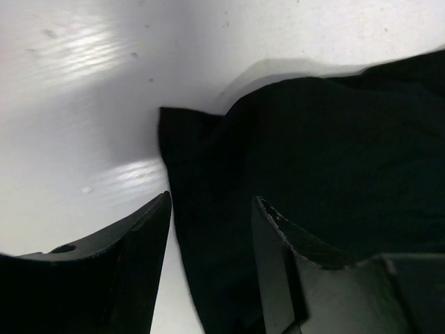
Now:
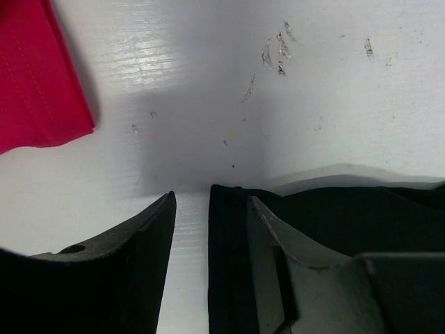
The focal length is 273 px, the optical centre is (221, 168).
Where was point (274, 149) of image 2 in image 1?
[188, 53]
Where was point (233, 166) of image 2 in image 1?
[151, 79]
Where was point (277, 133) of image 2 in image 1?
[185, 35]
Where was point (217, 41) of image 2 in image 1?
out of view
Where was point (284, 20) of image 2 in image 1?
out of view
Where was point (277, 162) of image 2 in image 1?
[195, 68]
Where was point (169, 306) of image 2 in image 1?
hidden
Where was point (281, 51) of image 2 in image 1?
out of view
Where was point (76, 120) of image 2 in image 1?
out of view
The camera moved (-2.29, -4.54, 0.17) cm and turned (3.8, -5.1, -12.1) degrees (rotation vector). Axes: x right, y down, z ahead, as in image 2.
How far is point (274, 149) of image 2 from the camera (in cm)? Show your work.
Match in image 1: (188, 53)
Lens distortion: small
Corrected for the turn = (188, 53) rotated by (-3.8, 5.1, 12.1) degrees = (235, 72)
Disparity in y = 72 - 149 = -77 px
Pixels from centre = 72 - 168 = -96 px
Depth = (focal length * move down - pixels from centre * move ahead) / disparity = (273 * (-4.54) - (-96) * 0.17) / (-77) = (-1239.42 - (-16.32)) / (-77) = -1223.1 / (-77) = 15.9 cm
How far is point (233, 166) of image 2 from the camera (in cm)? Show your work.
Match in image 1: (151, 79)
Lens distortion: small
Corrected for the turn = (151, 79) rotated by (-3.8, 5.1, 12.1) degrees = (195, 90)
Disparity in y = 90 - 166 = -76 px
Pixels from centre = 90 - 168 = -78 px
Depth = (focal length * move down - pixels from centre * move ahead) / disparity = (273 * (-4.54) - (-78) * 0.17) / (-76) = (-1239.42 - (-13.26)) / (-76) = -1226.16 / (-76) = 16.1 cm
